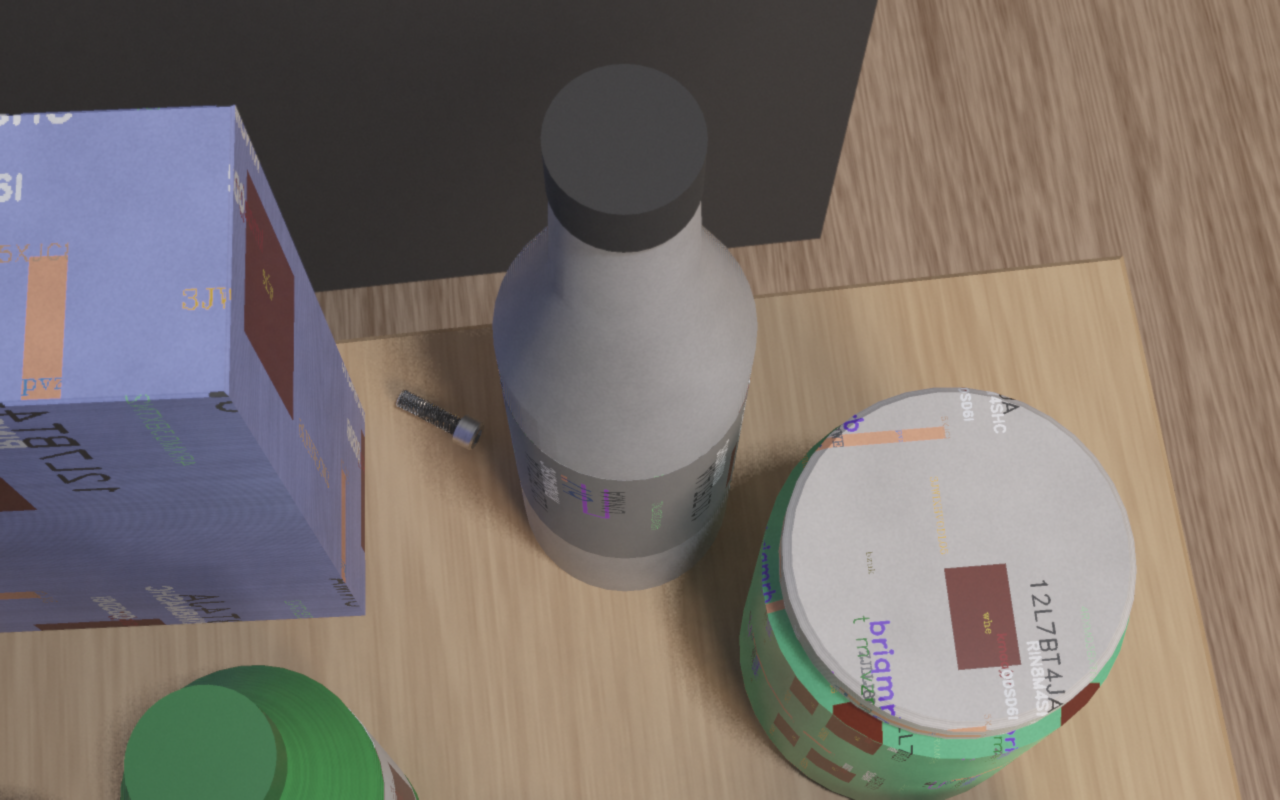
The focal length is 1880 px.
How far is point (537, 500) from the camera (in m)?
0.49
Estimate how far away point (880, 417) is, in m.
0.44
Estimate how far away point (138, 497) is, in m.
0.42
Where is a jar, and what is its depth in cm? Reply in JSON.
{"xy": [934, 594], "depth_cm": 42.4}
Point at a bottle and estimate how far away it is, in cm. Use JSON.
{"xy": [625, 338], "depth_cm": 38.5}
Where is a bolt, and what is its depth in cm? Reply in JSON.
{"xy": [443, 419], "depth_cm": 55.6}
